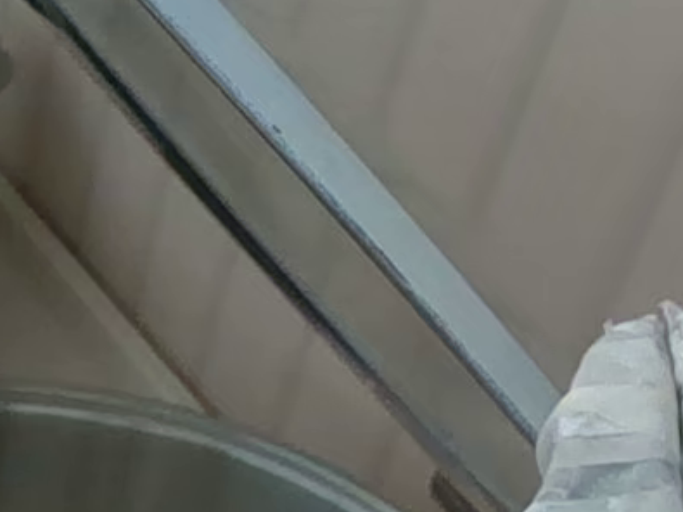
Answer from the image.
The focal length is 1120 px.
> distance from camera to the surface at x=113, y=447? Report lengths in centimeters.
About 44.8 centimeters.
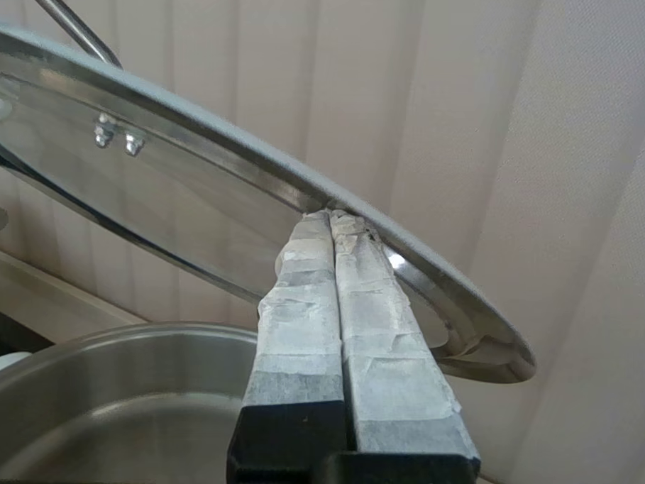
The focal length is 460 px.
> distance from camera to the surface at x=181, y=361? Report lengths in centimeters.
About 41.3 centimeters.
